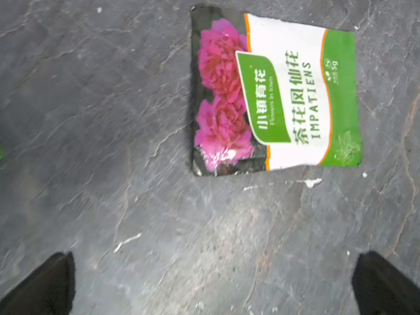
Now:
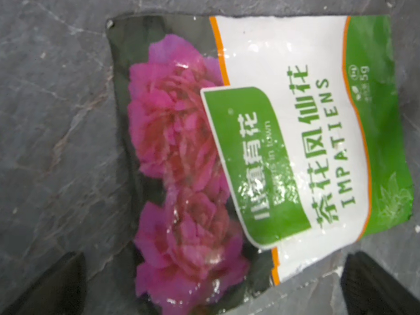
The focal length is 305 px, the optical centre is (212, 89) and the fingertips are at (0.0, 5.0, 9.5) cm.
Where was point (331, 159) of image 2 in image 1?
[307, 108]
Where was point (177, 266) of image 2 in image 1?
[216, 136]
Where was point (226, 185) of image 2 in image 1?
[244, 105]
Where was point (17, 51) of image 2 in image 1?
[149, 13]
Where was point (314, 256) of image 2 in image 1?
[292, 162]
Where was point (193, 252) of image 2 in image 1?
[225, 131]
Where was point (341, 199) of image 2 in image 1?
[312, 134]
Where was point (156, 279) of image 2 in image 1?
[205, 139]
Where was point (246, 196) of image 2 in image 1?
[255, 114]
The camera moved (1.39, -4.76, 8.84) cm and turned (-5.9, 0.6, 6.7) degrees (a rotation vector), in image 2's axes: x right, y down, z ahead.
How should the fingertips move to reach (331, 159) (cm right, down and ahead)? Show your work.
In image 1: (307, 108)
Lens distortion: small
With the camera's turn undone = (307, 108) rotated by (5.9, -0.6, -6.7) degrees = (303, 66)
Disparity in y = 66 − 159 = -93 px
Pixels from centre = 66 − 89 = -23 px
Depth = (focal length × move down − pixels from centre × move ahead) ÷ disparity = (305 × (-4.76) − (-23) × 8.84) ÷ (-93) = (-1451.8 − (-203.32)) ÷ (-93) = -1248.48 ÷ (-93) = 13.4 cm
Right of the camera ≈ 5.2 cm
Down from the camera ≈ 2.9 cm
From the fingertips = (right, down, depth) − fingertips = (5.2, 2.9, 13.4) − (0.0, 5.0, 9.5) = (5.2, -2.1, 3.9) cm
If I closed now, would that point be between the fingertips? no
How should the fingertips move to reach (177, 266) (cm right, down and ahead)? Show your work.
In image 1: (216, 136)
Lens distortion: small
With the camera's turn undone = (216, 136) rotated by (5.9, -0.6, -6.7) degrees = (216, 104)
Disparity in y = 104 − 266 = -162 px
Pixels from centre = 104 − 89 = 15 px
Depth = (focal length × move down − pixels from centre × move ahead) ÷ disparity = (305 × (-4.76) − 15 × 8.84) ÷ (-162) = (-1451.8 − 132.6) ÷ (-162) = -1584.4 ÷ (-162) = 9.8 cm
Right of the camera ≈ -1.1 cm
Down from the camera ≈ 5.3 cm
From the fingertips = (right, down, depth) − fingertips = (-1.1, 5.3, 9.8) − (0.0, 5.0, 9.5) = (-1.1, 0.3, 0.3) cm
If I closed now, would that point be between the fingertips? yes
